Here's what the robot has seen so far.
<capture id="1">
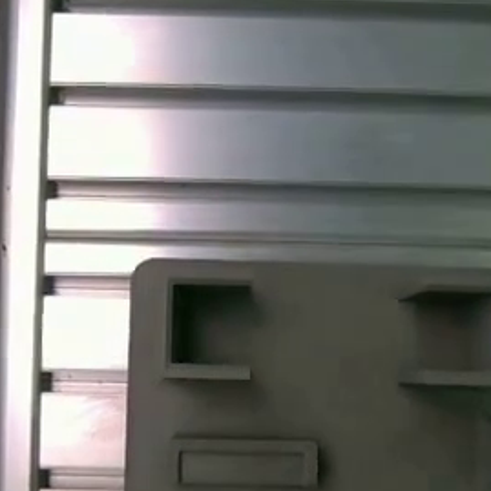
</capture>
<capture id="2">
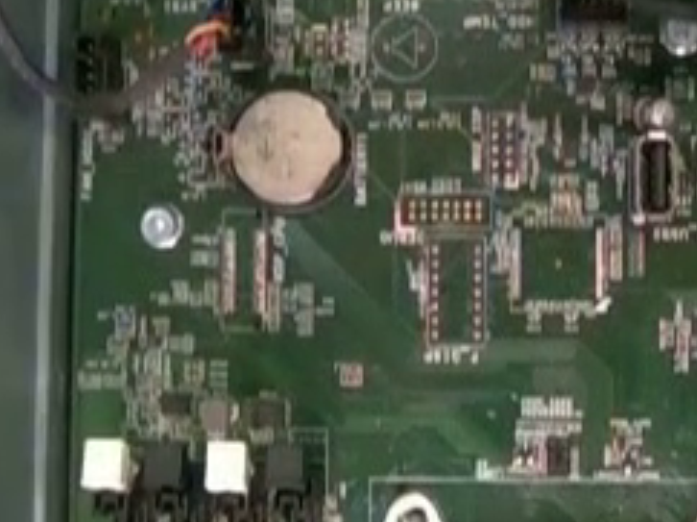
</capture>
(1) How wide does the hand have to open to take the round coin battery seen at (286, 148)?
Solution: 21 millimetres
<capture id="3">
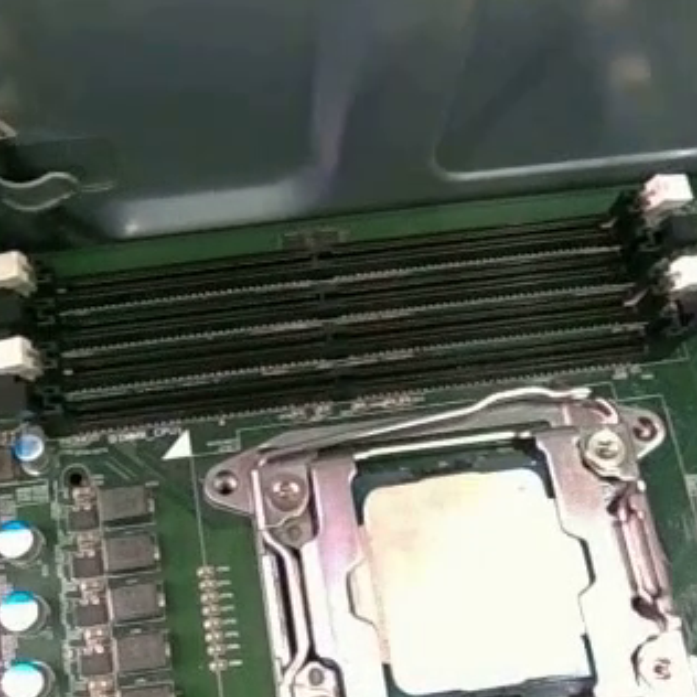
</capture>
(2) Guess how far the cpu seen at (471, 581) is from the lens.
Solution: 177 millimetres
